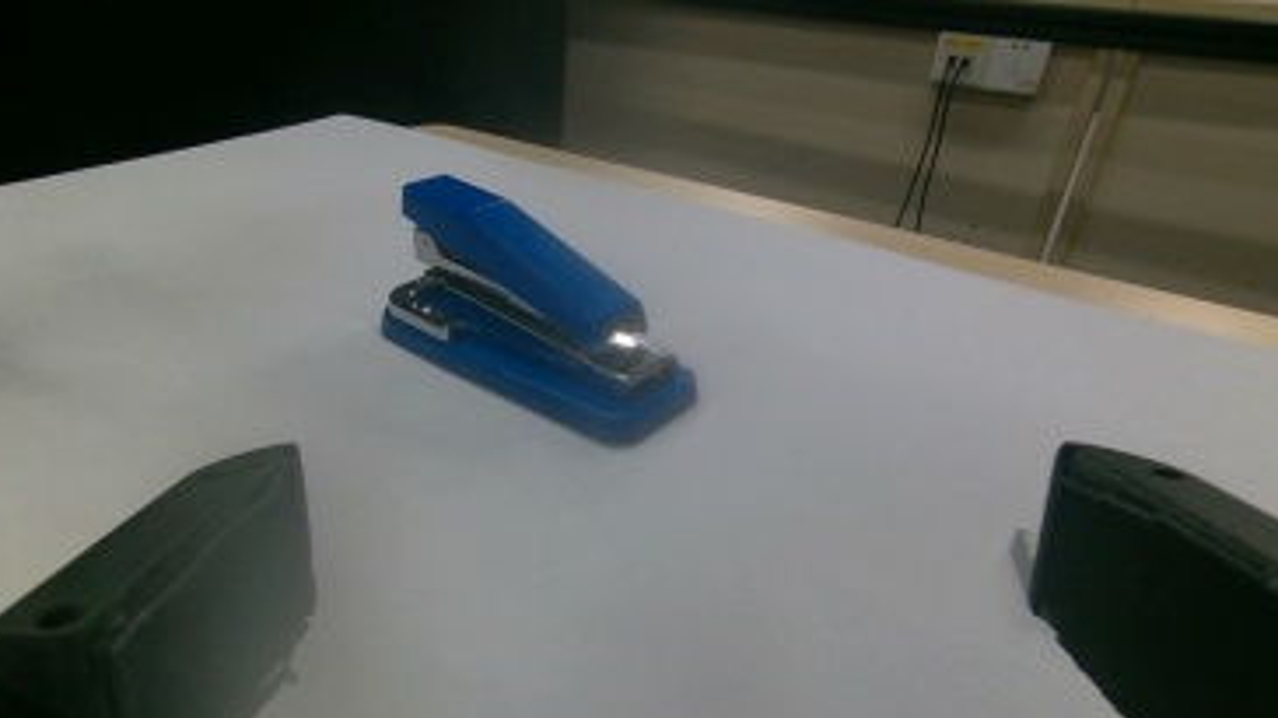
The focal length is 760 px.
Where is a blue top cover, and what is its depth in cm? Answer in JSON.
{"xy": [491, 236], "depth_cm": 27.5}
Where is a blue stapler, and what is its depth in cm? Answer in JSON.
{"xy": [512, 313], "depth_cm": 28.3}
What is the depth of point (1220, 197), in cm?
117.4
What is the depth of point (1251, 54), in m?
1.07
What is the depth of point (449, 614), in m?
0.19
